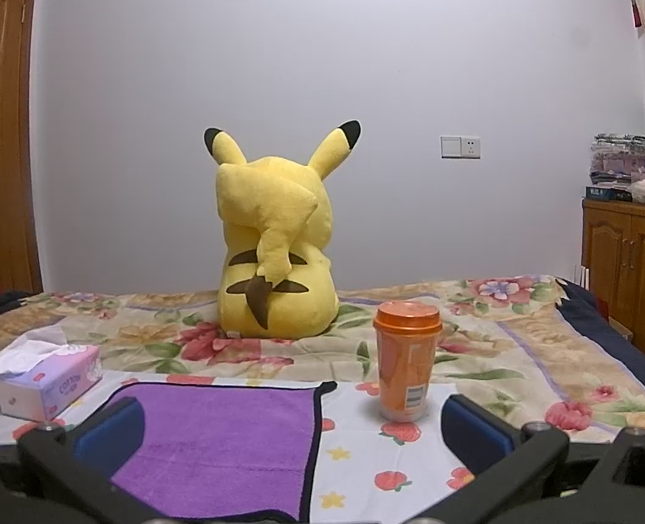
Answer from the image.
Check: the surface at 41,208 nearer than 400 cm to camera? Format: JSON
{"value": true}

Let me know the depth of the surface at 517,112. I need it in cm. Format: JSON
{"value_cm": 176.4}

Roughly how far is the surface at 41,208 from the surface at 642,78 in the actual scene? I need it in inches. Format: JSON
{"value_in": 119.9}

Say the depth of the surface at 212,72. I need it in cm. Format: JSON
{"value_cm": 179.6}

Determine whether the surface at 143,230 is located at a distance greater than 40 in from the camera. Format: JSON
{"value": true}

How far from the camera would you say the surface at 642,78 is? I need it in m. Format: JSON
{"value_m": 1.663}

